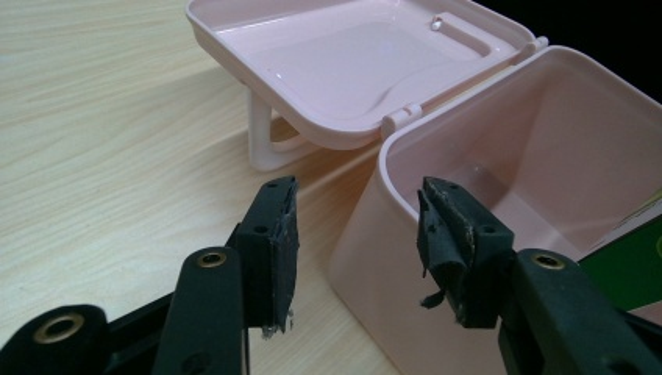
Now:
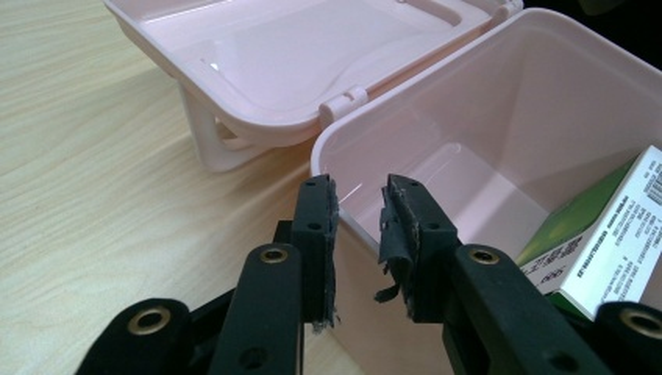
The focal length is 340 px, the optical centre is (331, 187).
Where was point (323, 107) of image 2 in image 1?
[387, 118]
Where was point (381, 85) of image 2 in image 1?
[428, 103]
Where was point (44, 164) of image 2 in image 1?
[104, 152]
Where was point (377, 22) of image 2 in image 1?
[415, 47]
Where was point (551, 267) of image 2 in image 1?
hidden
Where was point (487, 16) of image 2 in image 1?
[515, 50]
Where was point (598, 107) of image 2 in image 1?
[610, 137]
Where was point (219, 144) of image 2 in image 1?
[268, 146]
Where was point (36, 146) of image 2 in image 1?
[97, 135]
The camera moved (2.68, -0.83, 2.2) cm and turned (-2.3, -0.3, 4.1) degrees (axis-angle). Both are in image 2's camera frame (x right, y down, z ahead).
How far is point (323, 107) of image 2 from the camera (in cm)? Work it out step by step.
Same point in image 1: (387, 118)
Lens distortion: small
Without the rotation = (387, 118) rotated by (2.3, 0.3, -4.1) degrees = (384, 100)
Parallax in x = 384 - 323 = 61 px
Pixels from centre = 384 - 331 = 53 px
Depth = (focal length * move right - pixels from centre * move ahead) / parallax = (340 * 2.68 - 53 * 2.2) / 61 = (911.2 - 116.6) / 61 = 794.6 / 61 = 13.0 cm
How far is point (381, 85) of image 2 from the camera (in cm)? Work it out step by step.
Same point in image 1: (428, 103)
Lens distortion: small
Without the rotation = (428, 103) rotated by (2.3, 0.3, -4.1) degrees = (424, 81)
Parallax in x = 424 - 381 = 43 px
Pixels from centre = 424 - 331 = 93 px
Depth = (focal length * move right - pixels from centre * move ahead) / parallax = (340 * 2.68 - 93 * 2.2) / 43 = (911.2 - 204.6) / 43 = 706.6 / 43 = 16.4 cm
